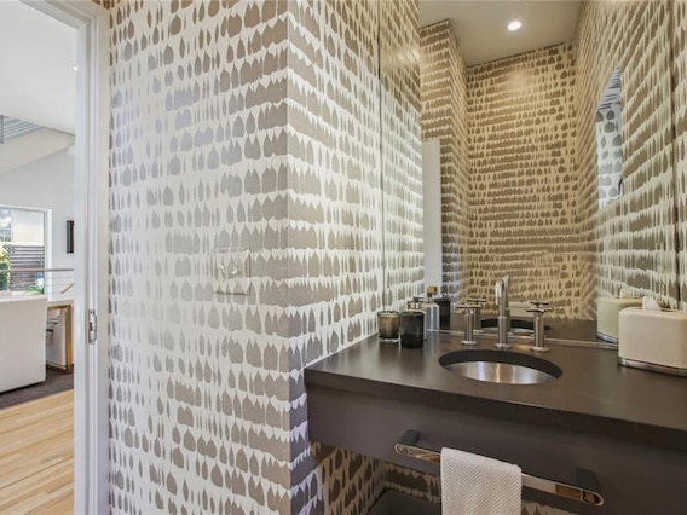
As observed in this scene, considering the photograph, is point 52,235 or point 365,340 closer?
point 365,340

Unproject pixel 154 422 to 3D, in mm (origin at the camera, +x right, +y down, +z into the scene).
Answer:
(-659, 575, 1232)

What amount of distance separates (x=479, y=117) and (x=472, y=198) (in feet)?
1.15

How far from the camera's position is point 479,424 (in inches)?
31.5

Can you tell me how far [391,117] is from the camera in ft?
4.98

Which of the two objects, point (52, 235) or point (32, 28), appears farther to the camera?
point (52, 235)

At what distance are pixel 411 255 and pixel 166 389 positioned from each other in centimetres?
111

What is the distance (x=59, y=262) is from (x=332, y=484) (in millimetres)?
7312

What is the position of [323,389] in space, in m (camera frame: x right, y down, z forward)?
(-0.06, 0.38, 1.01)

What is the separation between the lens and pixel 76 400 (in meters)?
1.33

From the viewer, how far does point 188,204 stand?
116cm

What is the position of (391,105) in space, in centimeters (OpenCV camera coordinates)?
(21, -65, 152)

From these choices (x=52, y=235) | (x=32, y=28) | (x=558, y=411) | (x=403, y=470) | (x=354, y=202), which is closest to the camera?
(x=558, y=411)

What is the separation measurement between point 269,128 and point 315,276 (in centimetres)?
44

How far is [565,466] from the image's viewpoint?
2.38 feet

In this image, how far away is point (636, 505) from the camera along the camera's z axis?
674mm

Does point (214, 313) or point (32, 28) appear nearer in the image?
point (214, 313)

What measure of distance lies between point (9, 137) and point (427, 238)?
22.5 ft

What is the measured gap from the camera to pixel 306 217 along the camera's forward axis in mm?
1018

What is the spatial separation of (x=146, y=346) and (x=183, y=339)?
19 centimetres

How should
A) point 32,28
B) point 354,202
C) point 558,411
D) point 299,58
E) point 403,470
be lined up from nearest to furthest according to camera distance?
point 558,411 → point 299,58 → point 354,202 → point 403,470 → point 32,28

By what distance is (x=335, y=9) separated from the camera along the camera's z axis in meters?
1.15

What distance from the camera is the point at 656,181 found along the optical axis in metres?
1.07
